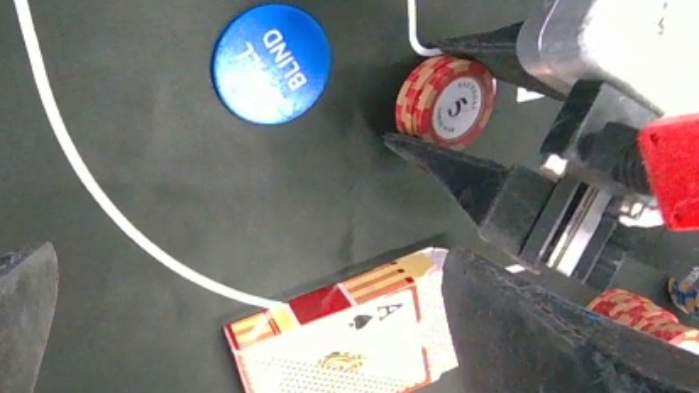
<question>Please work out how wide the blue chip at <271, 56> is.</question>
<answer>Approximately 4.9 cm.</answer>
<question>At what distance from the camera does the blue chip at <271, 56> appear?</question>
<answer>It's roughly 26.5 cm from the lens.</answer>
